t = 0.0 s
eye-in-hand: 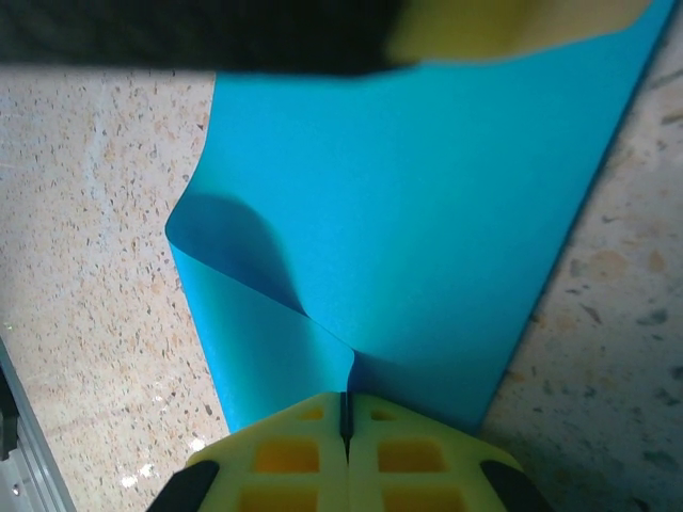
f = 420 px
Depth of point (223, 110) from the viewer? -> 4.4 in
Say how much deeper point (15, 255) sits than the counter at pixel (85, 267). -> 3.2 in
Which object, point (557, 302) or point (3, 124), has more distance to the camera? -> point (3, 124)
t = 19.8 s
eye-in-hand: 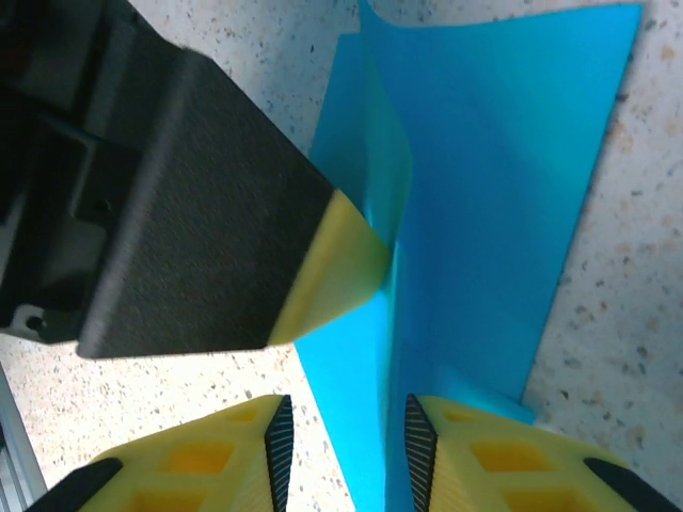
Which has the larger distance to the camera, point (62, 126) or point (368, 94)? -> point (368, 94)
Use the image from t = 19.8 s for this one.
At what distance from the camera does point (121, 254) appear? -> 2.9 in
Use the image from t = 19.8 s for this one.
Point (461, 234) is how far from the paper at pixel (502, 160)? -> 0.9 in
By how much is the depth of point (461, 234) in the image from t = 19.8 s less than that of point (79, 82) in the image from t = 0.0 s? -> 1.9 in
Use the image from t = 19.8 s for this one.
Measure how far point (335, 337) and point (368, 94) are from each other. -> 3.4 in
